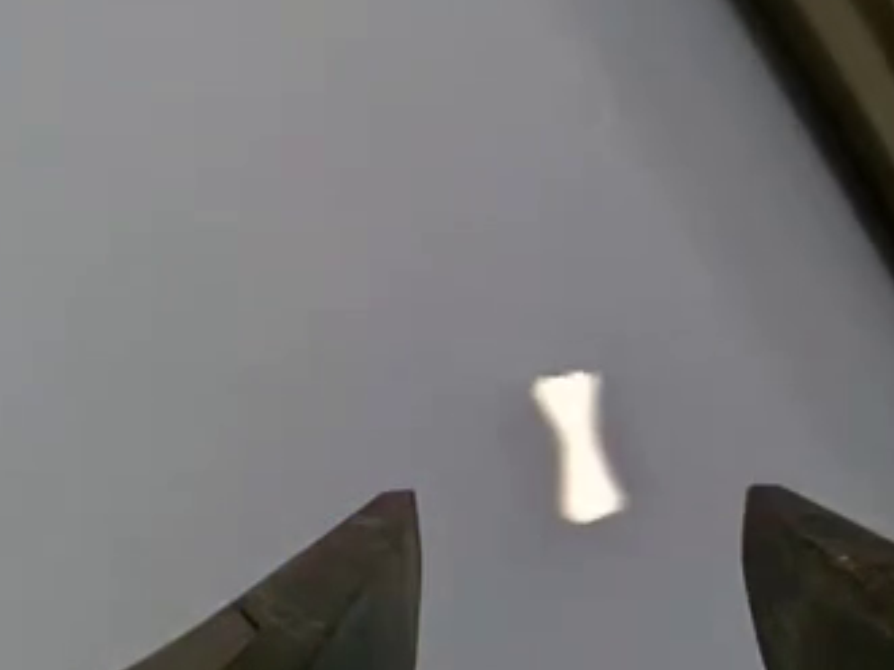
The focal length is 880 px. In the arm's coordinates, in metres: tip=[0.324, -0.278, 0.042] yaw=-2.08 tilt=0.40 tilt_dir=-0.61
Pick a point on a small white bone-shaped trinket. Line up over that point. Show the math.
Small white bone-shaped trinket: at (573, 449)
Going straight down, the gripper lands at: (540, 510)
Offset right in the image ≈ 0.005 m
Offset up in the image ≈ 0.011 m
Image right, in the arm's axes = (cos(yaw), sin(yaw)) = (cos(-2.08), sin(-2.08)) = (-0.487, -0.873)
Image up, in the arm's axes = (-sin(yaw), cos(yaw)) = (0.873, -0.487)
Move = offset right × image right + offset up × image up = 0.005 × (-0.487, -0.873) + 0.011 × (0.873, -0.487) = (0.007, -0.010) m
New position = tip + move = (0.324, -0.278) + (0.007, -0.010) = (0.331, -0.288) m
Distance to move = √(0.007² + (-0.010)²) = 0.012 m
Lined up before the move (within 0.02 m)? 0.012 < 0.02, so yes
